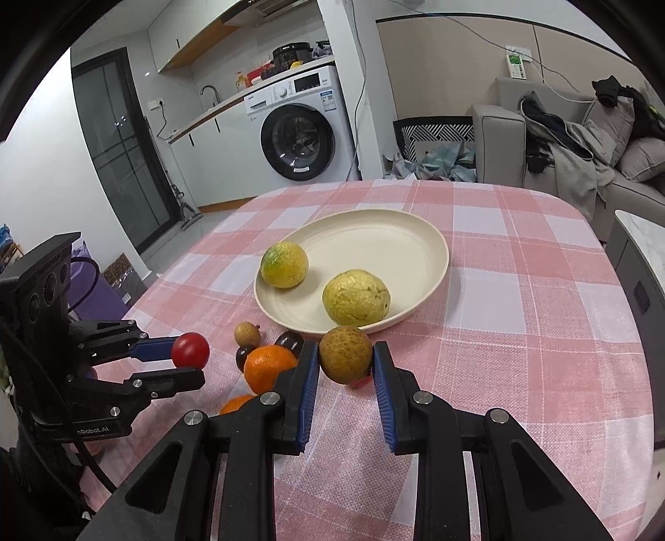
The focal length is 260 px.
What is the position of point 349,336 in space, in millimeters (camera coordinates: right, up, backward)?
(2, -22, -115)

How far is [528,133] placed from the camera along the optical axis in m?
0.667

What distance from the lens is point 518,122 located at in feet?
2.038

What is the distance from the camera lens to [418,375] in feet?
0.550

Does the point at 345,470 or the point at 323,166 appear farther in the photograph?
the point at 323,166

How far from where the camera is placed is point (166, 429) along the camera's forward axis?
0.163 m

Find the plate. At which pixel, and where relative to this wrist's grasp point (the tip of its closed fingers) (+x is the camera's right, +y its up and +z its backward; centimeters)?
(432,266), offset (8.4, 5.7, -10.6)

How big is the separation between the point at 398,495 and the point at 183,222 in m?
2.606

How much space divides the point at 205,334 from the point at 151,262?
6.876 ft

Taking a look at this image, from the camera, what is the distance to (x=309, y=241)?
31.6 centimetres

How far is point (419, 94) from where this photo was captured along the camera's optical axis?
49.08 inches

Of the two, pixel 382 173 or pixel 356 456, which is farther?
pixel 382 173

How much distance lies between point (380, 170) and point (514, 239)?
3.788 ft

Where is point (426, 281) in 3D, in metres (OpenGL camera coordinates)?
(0.075, 0.006, -0.228)

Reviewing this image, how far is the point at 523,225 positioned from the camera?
0.269 meters

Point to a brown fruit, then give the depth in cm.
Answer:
(345, 354), 11.0 cm

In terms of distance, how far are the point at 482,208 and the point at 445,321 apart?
221 mm

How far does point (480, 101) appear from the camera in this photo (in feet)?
3.604

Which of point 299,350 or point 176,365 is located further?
point 299,350
